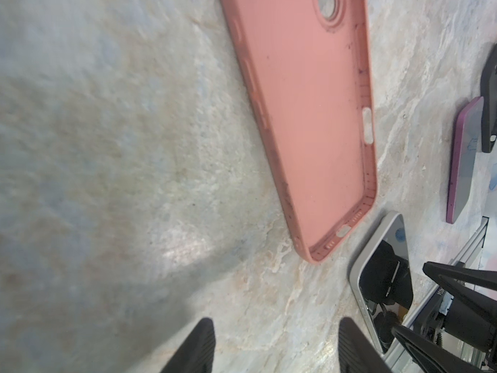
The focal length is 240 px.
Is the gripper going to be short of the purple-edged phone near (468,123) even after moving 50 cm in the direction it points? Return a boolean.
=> false
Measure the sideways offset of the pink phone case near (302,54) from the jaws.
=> 1.4 cm right, more or less.
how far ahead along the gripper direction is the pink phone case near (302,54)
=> Still 6.7 cm.
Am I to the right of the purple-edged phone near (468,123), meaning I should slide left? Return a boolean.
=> false
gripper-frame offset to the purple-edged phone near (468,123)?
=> The gripper should go 22.7 cm right, 2.8 cm up and 21.9 cm forward.
